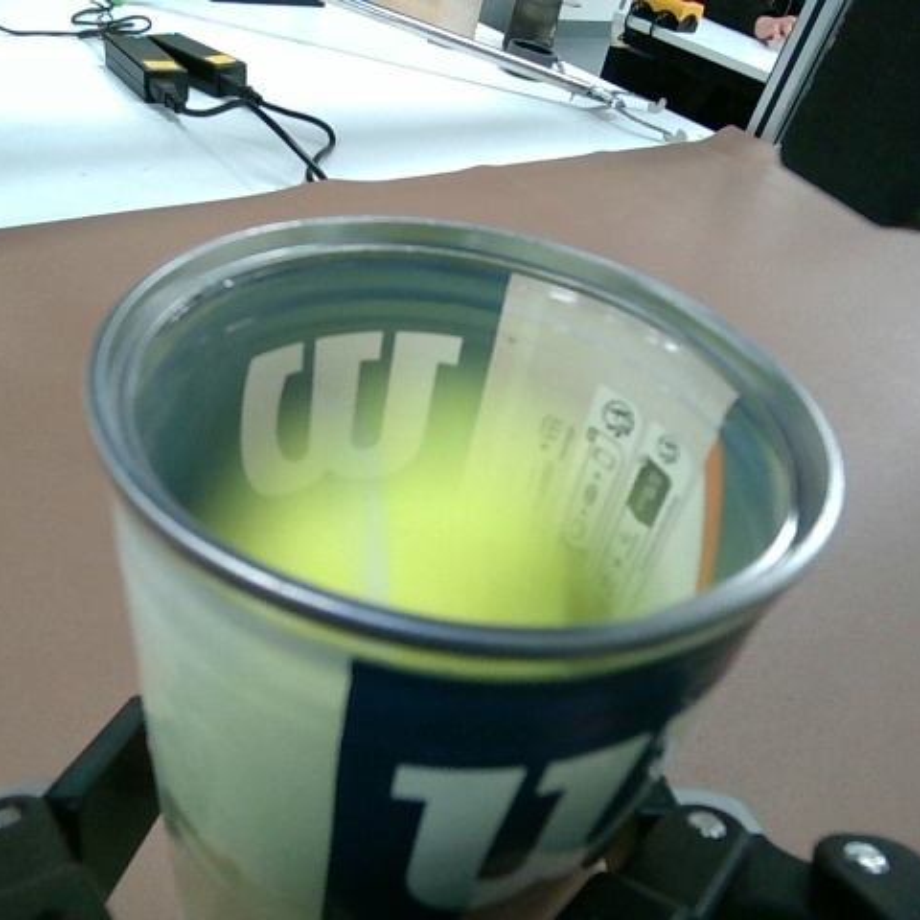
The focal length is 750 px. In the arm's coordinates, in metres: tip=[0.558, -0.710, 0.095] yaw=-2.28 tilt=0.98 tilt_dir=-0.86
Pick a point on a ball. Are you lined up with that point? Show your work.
Ball: at (401, 547)
Going straight down, the gripper lands at: (330, 905)
Offset right in the image ≈ -0.003 m
Offset up in the image ≈ 0.026 m
Image right, in the arm's axes = (cos(yaw), sin(yaw)) = (cos(-2.28), sin(-2.28)) = (-0.651, -0.759)
Image up, in the arm's axes = (-sin(yaw), cos(yaw)) = (0.759, -0.651)
Move = offset right * image right + offset up * image up = -0.003 * (-0.651, -0.759) + 0.026 * (0.759, -0.651) = (0.022, -0.015) m
Target = tip + move = (0.558, -0.710) + (0.022, -0.015) = (0.580, -0.725) m
Length of the move = sqrt(0.022^2 + (-0.015)^2) = 0.027 m
Lined up (within 0.02 m)? 0.027 >= 0.02, so no
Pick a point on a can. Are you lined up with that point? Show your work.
Can: at (459, 575)
Going straight down, the gripper lands at: (330, 905)
Offset right in the image ≈ 0.010 m
Offset up in the image ≈ 0.023 m
Image right, in the arm's axes = (cos(yaw), sin(yaw)) = (cos(-2.28), sin(-2.28)) = (-0.651, -0.759)
Image up, in the arm's axes = (-sin(yaw), cos(yaw)) = (0.759, -0.651)
Move = offset right * image right + offset up * image up = 0.010 * (-0.651, -0.759) + 0.023 * (0.759, -0.651) = (0.011, -0.023) m
Target = tip + move = (0.558, -0.710) + (0.011, -0.023) = (0.569, -0.733) m
Length of the move = sqrt(0.011^2 + (-0.023)^2) = 0.025 m
Lined up (within 0.02 m)? 0.025 >= 0.02, so no
